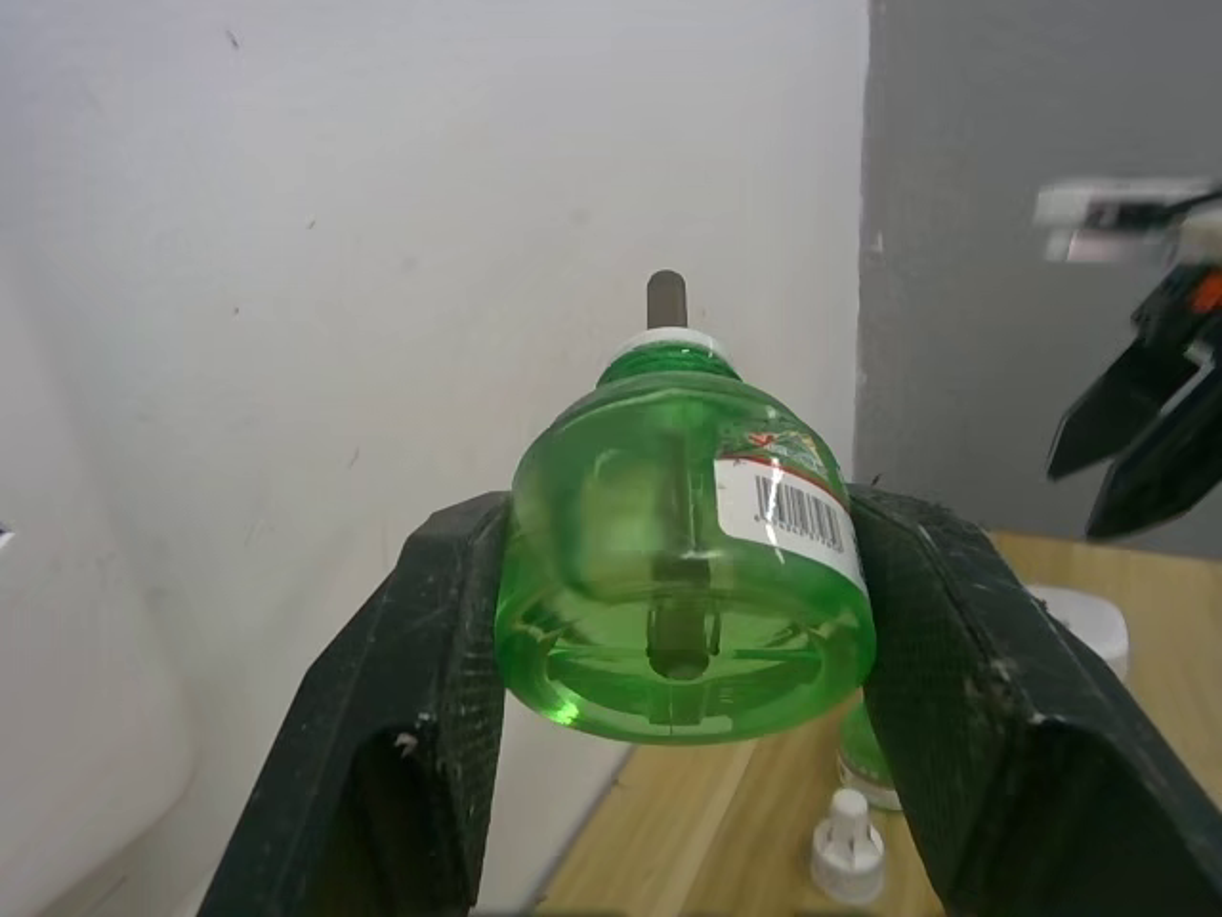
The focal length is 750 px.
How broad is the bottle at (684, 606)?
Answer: 3.8 centimetres
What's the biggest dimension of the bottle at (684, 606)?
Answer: 5.9 centimetres
